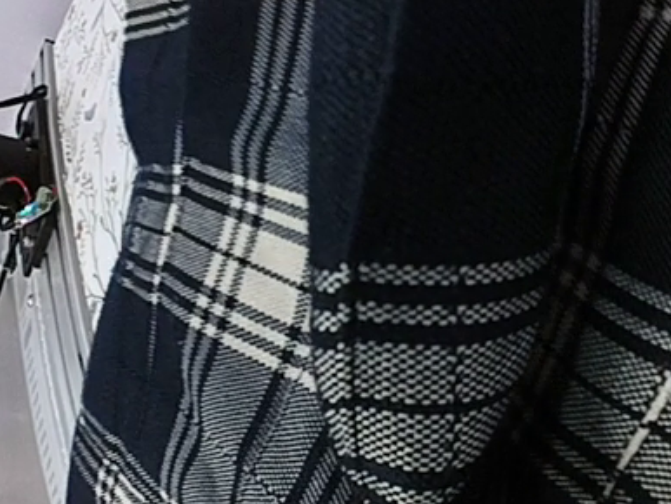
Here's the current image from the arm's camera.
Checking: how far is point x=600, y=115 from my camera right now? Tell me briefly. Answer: 9.2 cm.
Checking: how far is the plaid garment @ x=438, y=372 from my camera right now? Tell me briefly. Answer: 7.4 cm.
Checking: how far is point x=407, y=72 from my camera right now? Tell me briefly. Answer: 6.9 cm.
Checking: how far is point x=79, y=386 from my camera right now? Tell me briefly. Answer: 33.7 cm.
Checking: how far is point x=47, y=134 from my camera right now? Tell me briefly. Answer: 48.5 cm.
